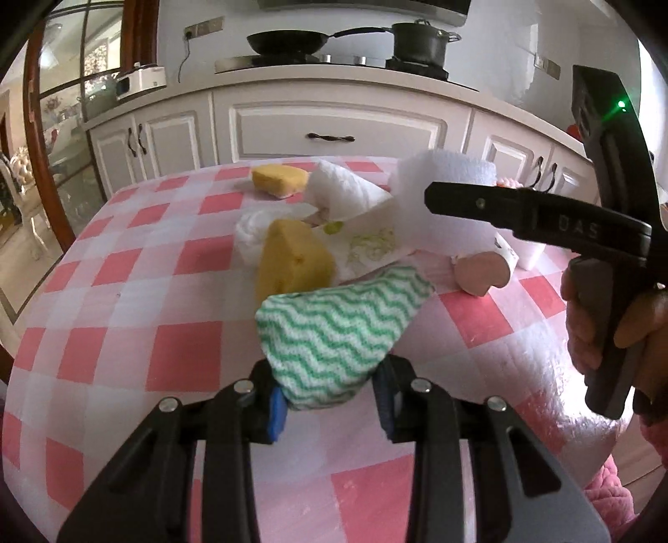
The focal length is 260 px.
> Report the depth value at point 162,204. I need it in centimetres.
Close to 31.2 centimetres.
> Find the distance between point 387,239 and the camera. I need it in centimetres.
It's about 17.9 centimetres away.
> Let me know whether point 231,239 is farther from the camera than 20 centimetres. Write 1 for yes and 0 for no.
1
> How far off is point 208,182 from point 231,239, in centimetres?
Best guess: 18.7 centimetres.
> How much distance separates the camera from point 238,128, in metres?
Somewhere near 0.649 metres.
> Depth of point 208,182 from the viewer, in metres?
0.363 metres, roughly.
